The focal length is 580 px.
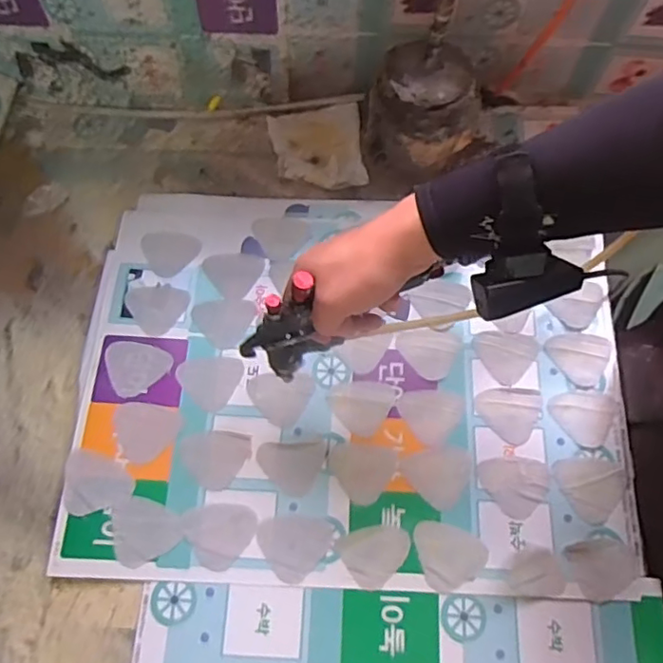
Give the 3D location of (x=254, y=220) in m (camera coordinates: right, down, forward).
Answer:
(-0.086, -0.124, 0.650)

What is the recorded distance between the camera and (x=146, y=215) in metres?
0.65

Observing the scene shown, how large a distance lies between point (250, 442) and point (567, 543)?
0.31m

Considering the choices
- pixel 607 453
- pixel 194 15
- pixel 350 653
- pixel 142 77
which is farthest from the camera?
pixel 142 77

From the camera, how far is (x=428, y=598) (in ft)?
1.71

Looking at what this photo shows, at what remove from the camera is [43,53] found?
65.8 centimetres

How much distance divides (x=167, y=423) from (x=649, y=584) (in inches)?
18.45

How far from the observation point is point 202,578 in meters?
0.52

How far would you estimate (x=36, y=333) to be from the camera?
59.9 cm

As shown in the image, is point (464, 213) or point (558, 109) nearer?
point (464, 213)

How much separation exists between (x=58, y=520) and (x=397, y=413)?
330mm

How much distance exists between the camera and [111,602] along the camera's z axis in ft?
1.68

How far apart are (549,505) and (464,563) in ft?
0.32

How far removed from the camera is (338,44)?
2.127 feet

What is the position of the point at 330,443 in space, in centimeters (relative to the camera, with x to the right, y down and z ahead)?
(-0.1, 10.8, 56.2)

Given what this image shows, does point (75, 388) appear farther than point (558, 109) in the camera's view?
No

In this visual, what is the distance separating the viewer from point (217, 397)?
57.4 centimetres

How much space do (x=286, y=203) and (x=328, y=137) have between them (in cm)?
10.2

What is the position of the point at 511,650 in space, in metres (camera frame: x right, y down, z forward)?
(0.157, 0.279, 0.509)

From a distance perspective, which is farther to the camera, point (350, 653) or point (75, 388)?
point (75, 388)

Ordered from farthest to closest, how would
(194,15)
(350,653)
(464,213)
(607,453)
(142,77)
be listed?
(142,77), (194,15), (607,453), (350,653), (464,213)

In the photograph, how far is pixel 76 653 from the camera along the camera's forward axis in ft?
1.61

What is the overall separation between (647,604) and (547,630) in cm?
9.6
